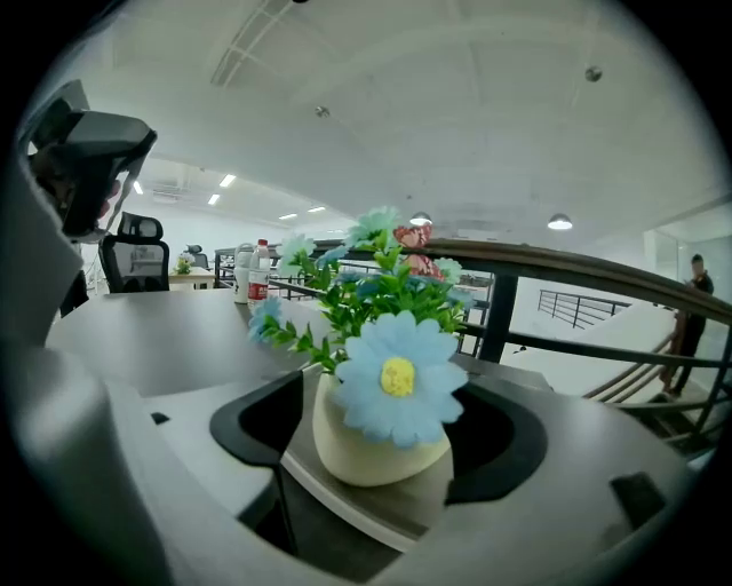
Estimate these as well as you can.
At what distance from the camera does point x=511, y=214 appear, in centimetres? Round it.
414 cm.
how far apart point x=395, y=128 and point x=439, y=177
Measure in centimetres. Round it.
173 cm
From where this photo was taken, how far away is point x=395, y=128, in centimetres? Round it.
Its depth is about 247 cm.
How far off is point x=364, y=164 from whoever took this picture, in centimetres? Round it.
Roughly 344 cm.
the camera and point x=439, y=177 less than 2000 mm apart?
no
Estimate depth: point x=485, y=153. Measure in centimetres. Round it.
Somewhere near 250 cm.
